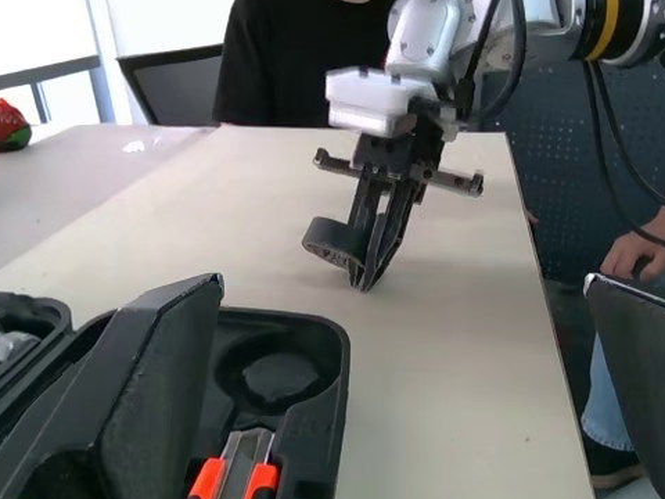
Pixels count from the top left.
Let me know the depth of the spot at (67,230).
49 cm
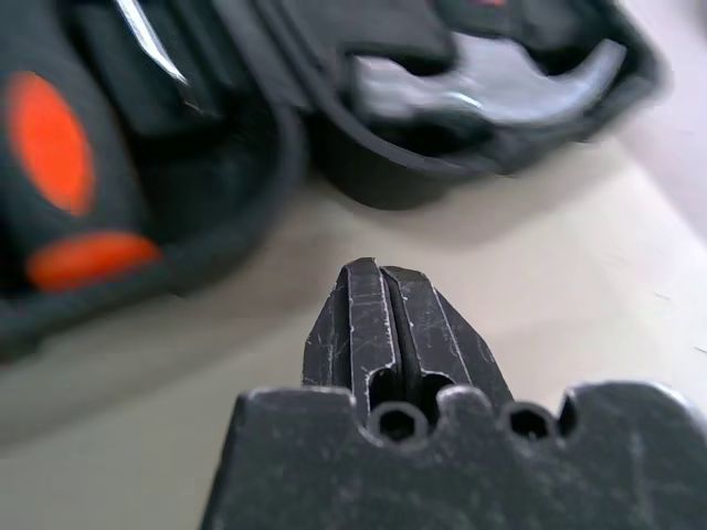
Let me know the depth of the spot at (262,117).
11 cm
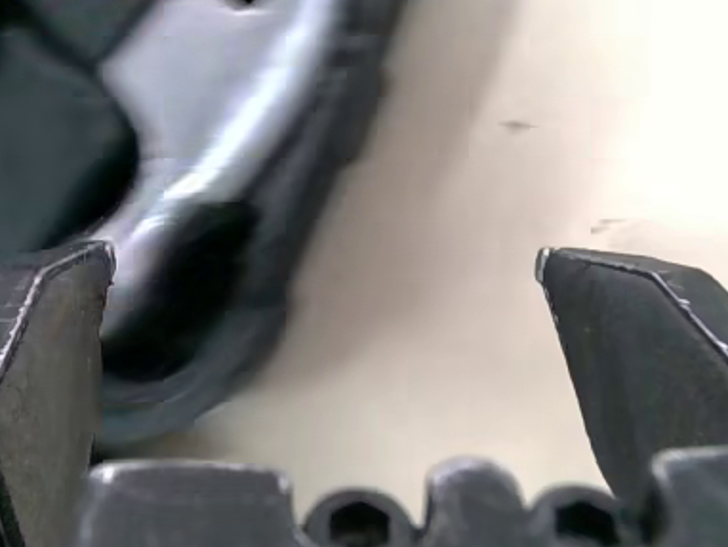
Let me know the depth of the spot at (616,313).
9 cm
